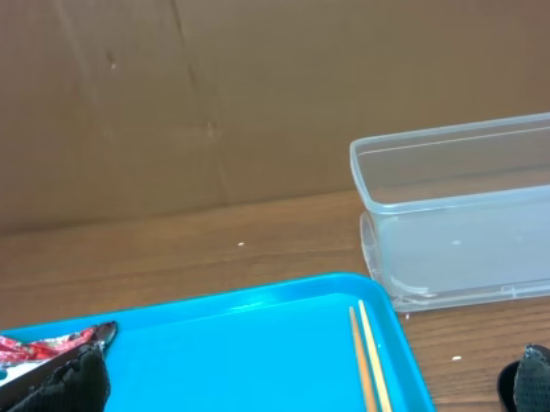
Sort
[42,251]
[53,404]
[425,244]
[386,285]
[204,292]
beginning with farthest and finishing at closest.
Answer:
[42,251]
[204,292]
[386,285]
[425,244]
[53,404]

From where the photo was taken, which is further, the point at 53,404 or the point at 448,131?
the point at 448,131

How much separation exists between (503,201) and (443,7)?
31.0cm

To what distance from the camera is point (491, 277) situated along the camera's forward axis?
14.05 inches

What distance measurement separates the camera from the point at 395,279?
366 mm

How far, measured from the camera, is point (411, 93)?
55.8 centimetres

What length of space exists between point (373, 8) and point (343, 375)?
425mm

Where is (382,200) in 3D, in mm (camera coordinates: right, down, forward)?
(128, -7, 499)

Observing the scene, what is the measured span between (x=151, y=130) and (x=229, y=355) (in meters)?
0.37

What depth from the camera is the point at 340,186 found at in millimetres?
631

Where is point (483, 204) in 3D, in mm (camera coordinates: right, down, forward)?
(159, -2, 315)

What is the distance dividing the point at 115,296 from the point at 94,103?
27.5 cm

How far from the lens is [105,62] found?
1.888ft

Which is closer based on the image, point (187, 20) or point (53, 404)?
point (53, 404)

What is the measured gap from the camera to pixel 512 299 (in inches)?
13.93

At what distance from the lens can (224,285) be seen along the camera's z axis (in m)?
0.46

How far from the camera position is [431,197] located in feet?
1.63

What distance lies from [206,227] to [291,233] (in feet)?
0.43

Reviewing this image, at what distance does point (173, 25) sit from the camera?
546 millimetres

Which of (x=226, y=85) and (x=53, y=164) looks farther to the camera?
(x=53, y=164)

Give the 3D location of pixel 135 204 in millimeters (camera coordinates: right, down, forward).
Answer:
(-211, -3, 672)

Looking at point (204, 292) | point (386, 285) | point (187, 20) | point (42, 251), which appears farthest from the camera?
point (42, 251)

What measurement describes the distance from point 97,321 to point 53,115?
13.16 inches
